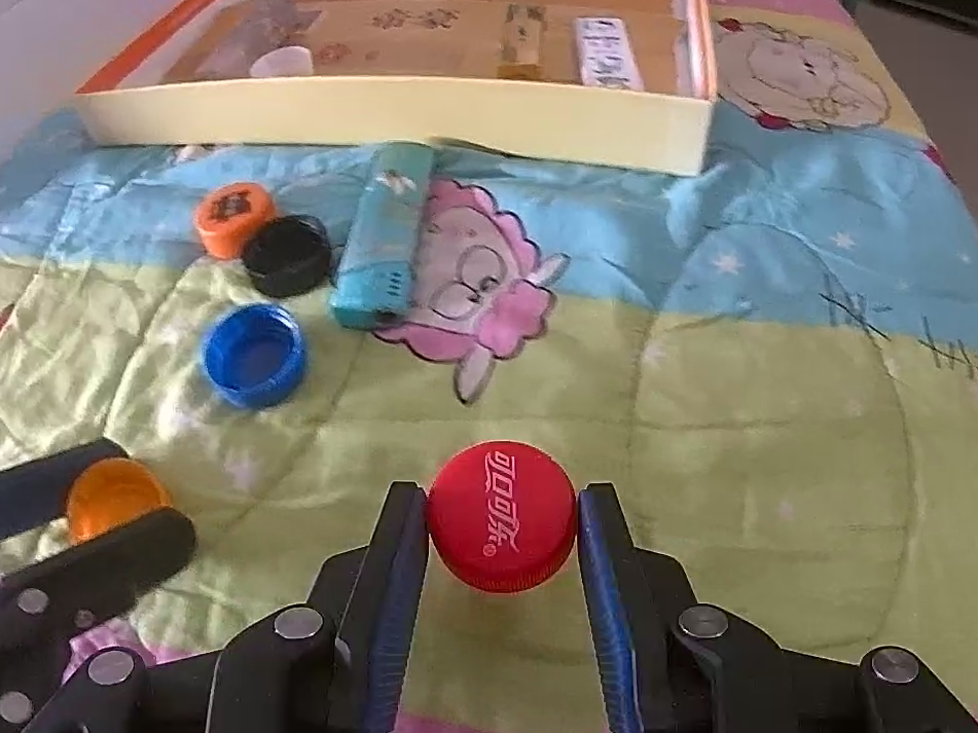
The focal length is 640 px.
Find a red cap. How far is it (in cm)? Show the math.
Position in the image: (501, 528)
Endpoints: (502, 441), (502, 595)
Span in the image = 595 - 441 = 154 px
Real span ≈ 3.0 cm
Distance from the camera = focal length · real span / span in the image = 640 · 3.0 / 154 = 12.5 cm
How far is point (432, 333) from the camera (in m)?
0.18
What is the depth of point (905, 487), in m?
0.15
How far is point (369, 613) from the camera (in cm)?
8.2
